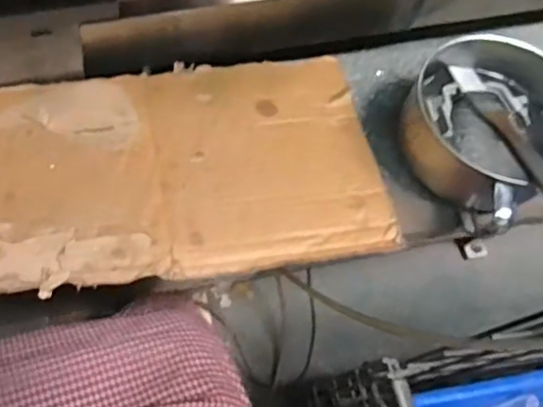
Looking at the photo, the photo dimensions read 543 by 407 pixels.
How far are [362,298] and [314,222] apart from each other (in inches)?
35.28

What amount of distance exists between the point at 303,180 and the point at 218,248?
4.10 inches

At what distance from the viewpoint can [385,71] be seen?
616mm

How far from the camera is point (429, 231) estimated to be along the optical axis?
545mm

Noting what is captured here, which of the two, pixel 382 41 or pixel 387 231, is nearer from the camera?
pixel 387 231

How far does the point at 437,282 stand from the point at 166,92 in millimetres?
1033

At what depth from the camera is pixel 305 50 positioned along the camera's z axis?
2.228 feet

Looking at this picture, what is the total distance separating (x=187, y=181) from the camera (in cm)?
50.8

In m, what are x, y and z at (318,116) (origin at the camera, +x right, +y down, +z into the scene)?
(0.040, -0.083, 0.565)

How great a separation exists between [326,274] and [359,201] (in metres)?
0.859

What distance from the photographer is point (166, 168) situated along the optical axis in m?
0.510

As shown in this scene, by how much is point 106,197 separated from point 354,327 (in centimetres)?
96.4

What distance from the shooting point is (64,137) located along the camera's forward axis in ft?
1.651

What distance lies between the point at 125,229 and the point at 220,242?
0.082 m

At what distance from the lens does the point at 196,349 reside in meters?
0.636

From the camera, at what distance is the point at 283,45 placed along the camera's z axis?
2.140ft

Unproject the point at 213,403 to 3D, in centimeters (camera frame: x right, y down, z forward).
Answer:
(-6.2, 19.9, 58.4)

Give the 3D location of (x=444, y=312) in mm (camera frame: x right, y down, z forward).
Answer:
(376, 246, 1428)

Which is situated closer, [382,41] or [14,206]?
[14,206]

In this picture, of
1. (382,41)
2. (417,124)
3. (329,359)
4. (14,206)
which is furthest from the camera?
(329,359)

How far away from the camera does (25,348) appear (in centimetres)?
60.7

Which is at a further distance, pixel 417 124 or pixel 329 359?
pixel 329 359

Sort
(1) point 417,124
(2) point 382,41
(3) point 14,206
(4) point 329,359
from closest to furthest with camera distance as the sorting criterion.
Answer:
(3) point 14,206 < (1) point 417,124 < (2) point 382,41 < (4) point 329,359
